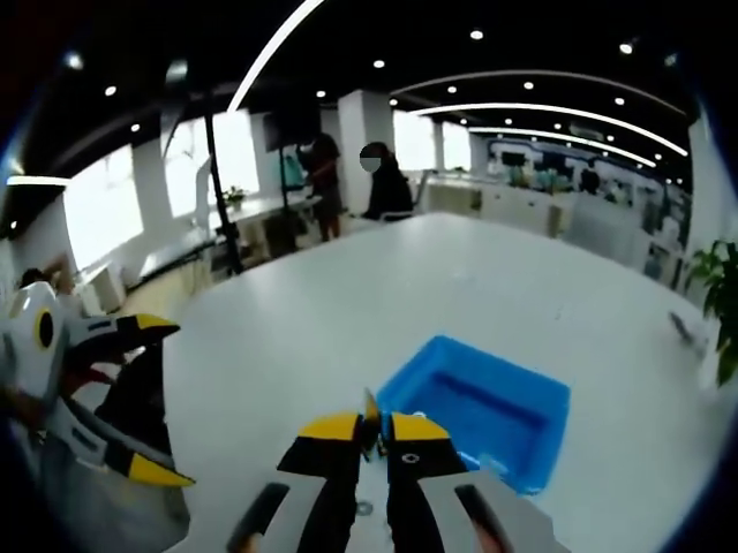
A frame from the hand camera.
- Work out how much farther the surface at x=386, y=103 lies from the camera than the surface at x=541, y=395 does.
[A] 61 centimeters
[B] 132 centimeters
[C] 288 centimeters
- [C]
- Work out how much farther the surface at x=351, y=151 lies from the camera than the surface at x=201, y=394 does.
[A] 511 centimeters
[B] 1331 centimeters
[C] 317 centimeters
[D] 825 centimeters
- [C]
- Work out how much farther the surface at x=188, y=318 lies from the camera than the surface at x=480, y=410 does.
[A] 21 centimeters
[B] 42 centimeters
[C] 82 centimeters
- [A]
